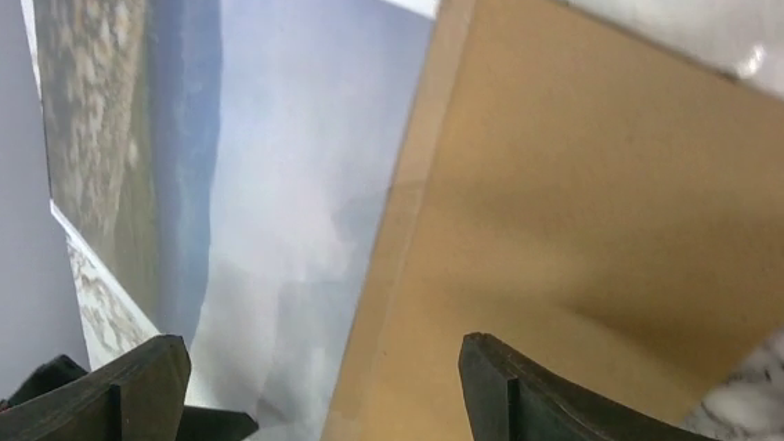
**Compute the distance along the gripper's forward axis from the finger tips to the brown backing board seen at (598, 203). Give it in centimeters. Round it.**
3 cm

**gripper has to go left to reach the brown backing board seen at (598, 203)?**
no

